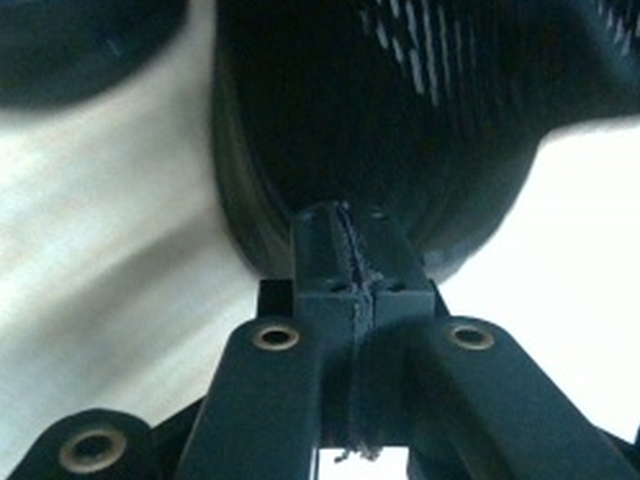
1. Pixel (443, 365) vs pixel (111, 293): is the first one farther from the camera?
no
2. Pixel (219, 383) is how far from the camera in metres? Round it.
0.07 m
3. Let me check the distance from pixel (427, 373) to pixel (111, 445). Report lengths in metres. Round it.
0.04 m
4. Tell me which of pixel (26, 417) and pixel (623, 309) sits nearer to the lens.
pixel (26, 417)
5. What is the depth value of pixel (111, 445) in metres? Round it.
0.06 m
